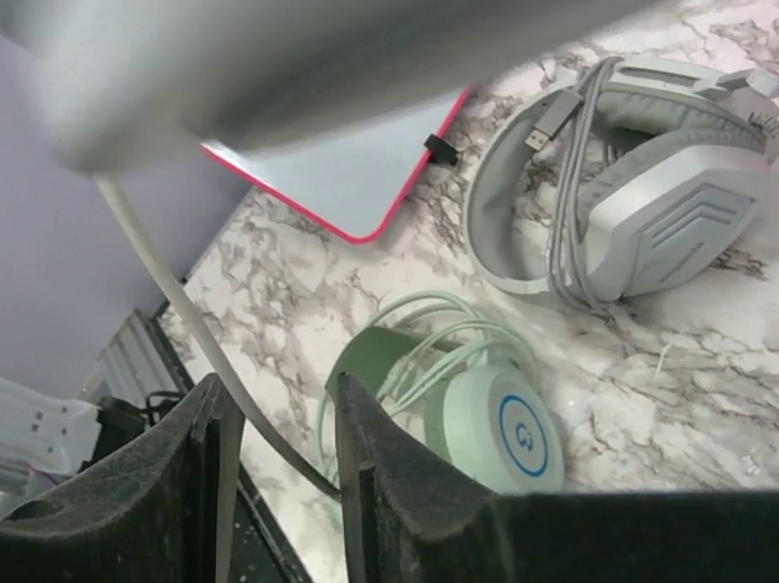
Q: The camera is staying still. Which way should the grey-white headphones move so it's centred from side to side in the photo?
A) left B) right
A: A) left
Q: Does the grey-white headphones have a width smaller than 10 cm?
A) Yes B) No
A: B) No
